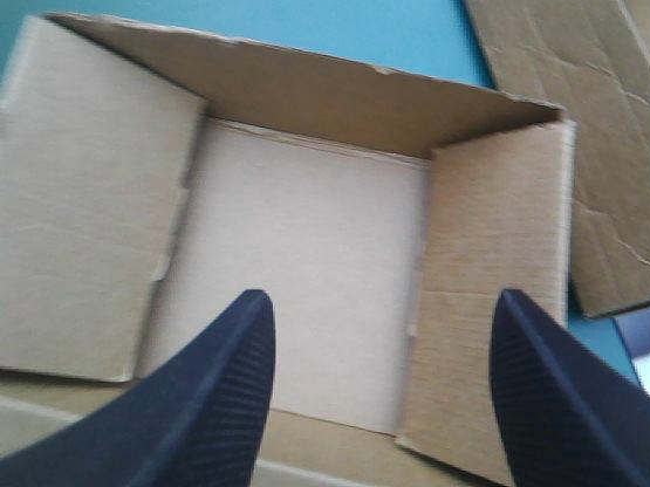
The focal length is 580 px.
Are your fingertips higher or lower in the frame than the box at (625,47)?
lower

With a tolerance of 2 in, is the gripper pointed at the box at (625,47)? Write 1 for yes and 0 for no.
0

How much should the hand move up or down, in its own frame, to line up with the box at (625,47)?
1.1 in up

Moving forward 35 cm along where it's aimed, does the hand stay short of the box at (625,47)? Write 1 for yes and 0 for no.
0

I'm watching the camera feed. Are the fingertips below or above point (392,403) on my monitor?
above

